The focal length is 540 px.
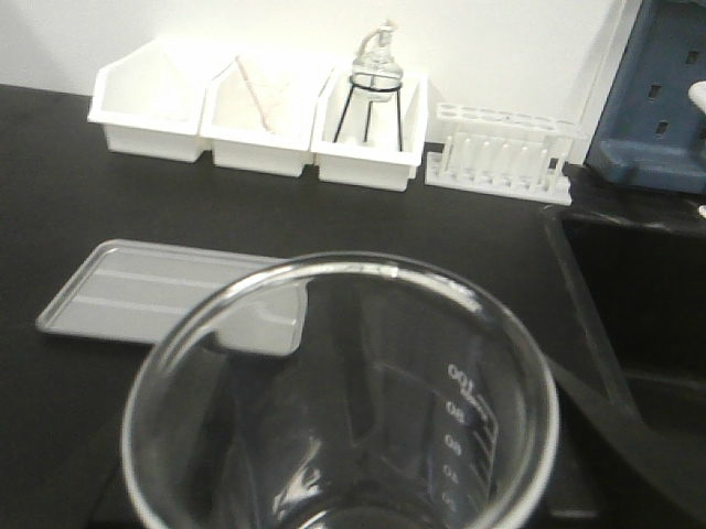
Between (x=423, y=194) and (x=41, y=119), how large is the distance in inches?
24.41

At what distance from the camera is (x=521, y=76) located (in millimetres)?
903

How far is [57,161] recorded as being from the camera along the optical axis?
773 millimetres

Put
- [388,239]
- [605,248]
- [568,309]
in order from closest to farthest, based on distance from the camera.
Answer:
1. [568,309]
2. [388,239]
3. [605,248]

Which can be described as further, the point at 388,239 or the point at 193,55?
the point at 193,55

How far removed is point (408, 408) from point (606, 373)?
0.47m

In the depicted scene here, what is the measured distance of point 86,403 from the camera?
441 mm

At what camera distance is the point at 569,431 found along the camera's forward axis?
0.10 metres

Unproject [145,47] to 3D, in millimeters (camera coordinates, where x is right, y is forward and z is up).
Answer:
(-335, 890, 323)

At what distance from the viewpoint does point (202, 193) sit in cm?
73.9

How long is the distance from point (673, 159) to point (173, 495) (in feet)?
3.21

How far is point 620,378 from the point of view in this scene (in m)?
0.52

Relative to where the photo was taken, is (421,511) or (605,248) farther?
(605,248)

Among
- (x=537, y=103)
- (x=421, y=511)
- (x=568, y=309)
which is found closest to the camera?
(x=421, y=511)

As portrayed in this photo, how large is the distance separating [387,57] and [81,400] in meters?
0.59

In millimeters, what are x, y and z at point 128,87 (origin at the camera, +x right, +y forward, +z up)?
(-339, 834, 242)

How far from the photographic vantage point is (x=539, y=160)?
0.82m

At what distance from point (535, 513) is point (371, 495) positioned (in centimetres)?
5.7

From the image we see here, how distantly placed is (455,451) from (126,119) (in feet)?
2.52

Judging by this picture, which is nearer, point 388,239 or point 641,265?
point 388,239

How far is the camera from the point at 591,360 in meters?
0.54

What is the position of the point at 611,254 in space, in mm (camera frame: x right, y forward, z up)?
(381, 808, -10)

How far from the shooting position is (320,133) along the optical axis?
76.4 centimetres
